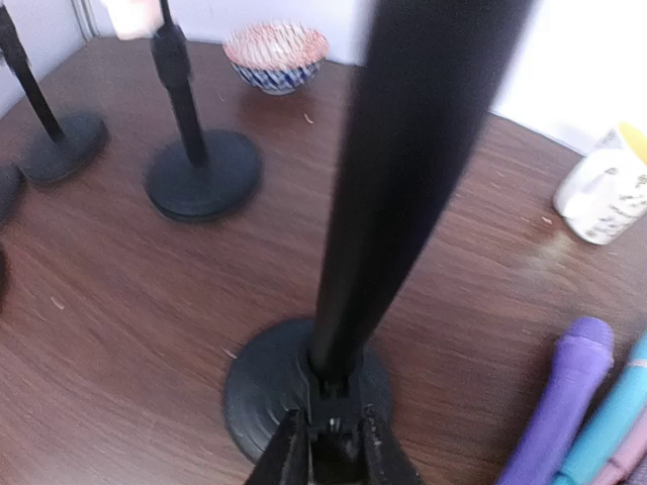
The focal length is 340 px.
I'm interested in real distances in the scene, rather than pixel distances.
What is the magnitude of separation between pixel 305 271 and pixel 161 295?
0.114 m

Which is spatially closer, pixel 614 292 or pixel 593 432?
pixel 593 432

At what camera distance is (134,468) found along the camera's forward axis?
0.563 ft

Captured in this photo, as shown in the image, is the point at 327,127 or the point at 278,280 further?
the point at 327,127

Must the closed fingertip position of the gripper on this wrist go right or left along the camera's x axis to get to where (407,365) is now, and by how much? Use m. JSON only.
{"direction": "right", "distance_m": 0.055}

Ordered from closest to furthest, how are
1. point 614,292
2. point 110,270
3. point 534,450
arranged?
point 534,450
point 110,270
point 614,292

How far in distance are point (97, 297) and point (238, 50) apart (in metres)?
0.306

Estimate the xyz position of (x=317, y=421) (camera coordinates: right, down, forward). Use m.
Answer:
(-0.003, 0.047, 0.080)

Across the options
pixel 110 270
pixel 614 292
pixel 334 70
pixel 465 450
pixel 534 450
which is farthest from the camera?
pixel 334 70

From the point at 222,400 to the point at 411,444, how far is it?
0.429 ft

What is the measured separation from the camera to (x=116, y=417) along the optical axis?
7.37 inches

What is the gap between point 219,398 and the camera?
206 millimetres

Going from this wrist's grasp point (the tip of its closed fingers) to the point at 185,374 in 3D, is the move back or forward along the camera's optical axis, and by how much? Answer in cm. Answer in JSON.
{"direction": "forward", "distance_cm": 11.9}

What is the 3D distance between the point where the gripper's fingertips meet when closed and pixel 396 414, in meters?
0.144

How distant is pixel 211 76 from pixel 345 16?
195 mm

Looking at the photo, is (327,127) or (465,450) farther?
(327,127)

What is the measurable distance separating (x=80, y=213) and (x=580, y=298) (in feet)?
1.605

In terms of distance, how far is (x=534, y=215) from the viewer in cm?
31.6

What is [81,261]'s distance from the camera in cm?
24.1

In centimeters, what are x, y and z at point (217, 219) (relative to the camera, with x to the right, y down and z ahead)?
(-9.2, -1.7, 27.6)

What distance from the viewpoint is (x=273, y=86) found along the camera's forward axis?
348 millimetres

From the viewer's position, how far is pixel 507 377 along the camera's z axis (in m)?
0.230

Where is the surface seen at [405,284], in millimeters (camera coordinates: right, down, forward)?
(61, 35, 263)

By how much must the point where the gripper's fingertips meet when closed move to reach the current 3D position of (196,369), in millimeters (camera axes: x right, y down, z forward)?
(-93, 35, 122)

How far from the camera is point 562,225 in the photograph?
0.315 m

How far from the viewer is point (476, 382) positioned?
22.7 centimetres

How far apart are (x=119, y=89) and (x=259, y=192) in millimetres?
268
